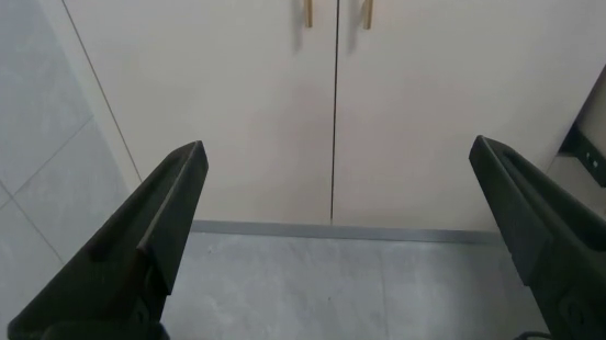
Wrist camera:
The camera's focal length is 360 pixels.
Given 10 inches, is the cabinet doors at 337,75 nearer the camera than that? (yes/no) No
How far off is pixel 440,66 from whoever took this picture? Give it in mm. 514 millimeters
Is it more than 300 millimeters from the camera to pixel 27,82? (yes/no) Yes
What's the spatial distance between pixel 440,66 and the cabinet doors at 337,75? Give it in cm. 15.3 centimeters
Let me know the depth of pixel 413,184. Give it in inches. 27.0 inches
